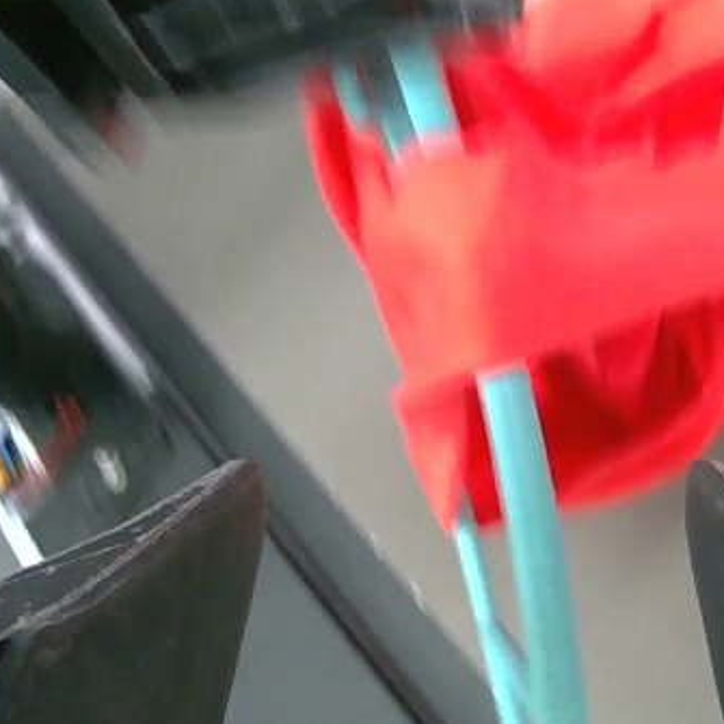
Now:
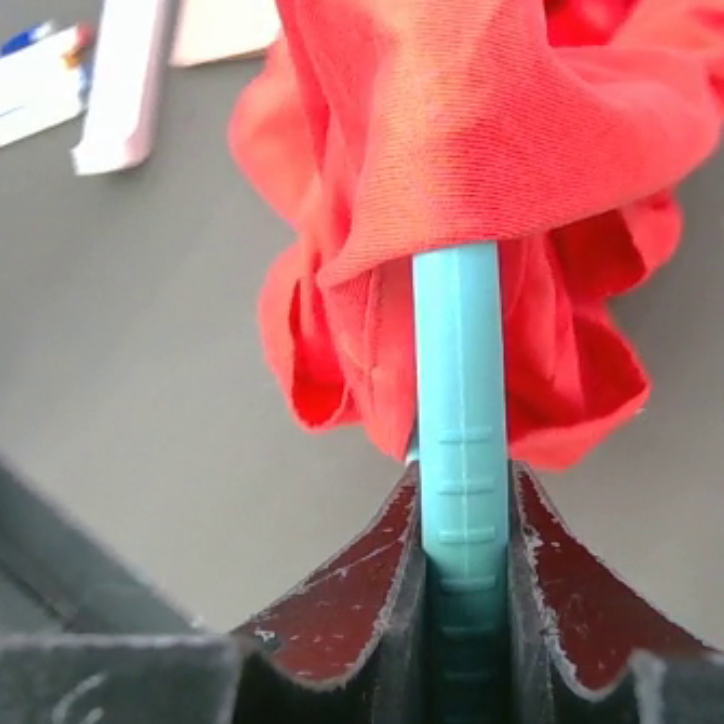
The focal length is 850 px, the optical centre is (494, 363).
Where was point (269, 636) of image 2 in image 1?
on the gripper
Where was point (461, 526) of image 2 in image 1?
moved
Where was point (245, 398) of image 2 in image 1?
hidden
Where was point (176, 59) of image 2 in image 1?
out of view
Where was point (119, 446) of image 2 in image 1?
[326, 372]
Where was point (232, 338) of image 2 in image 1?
hidden
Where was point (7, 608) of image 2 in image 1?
hidden
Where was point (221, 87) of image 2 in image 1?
hidden
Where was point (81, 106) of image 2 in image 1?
hidden
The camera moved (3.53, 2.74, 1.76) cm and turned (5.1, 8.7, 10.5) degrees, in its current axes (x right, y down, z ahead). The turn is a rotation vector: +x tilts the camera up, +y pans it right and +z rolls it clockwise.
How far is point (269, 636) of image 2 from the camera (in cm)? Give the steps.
Same point in image 1: it moves with the camera, so can't triangulate
Estimated depth ≈ 7.5 cm
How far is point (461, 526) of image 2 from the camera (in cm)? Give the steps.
Same point in image 1: it moved, so can't triangulate
Estimated depth ≈ 10.2 cm
